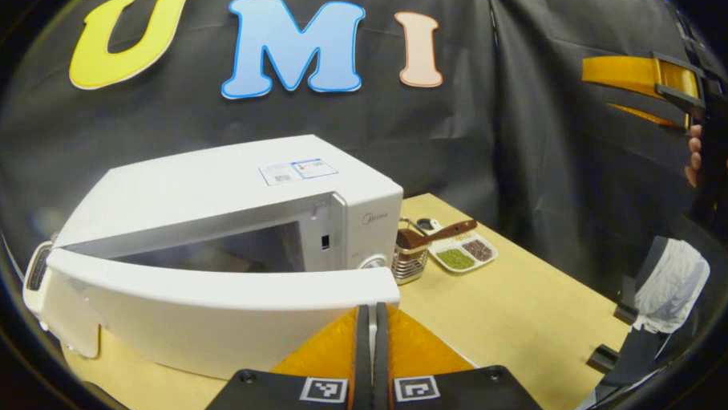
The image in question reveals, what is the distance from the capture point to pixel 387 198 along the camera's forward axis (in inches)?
11.60

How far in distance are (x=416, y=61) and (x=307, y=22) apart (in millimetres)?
372

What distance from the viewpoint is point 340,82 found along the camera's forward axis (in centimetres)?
60.2

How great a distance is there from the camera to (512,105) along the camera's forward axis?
0.784m

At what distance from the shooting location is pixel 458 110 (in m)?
0.823

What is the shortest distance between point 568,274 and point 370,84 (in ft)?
4.039

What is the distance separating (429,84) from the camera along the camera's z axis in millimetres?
734

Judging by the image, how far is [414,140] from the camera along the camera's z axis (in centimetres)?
79.0

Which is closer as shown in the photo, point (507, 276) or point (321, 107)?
point (507, 276)

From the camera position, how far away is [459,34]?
2.305 feet

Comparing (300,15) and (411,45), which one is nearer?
(300,15)

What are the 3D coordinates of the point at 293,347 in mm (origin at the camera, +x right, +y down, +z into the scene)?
(-51, 115, 151)

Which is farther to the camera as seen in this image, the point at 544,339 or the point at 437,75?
the point at 437,75

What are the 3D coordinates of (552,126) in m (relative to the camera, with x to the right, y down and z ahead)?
(0.716, -0.328, 0.733)

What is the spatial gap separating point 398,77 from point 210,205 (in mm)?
680

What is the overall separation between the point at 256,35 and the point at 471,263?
0.786m

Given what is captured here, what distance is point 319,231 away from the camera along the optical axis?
0.306 m

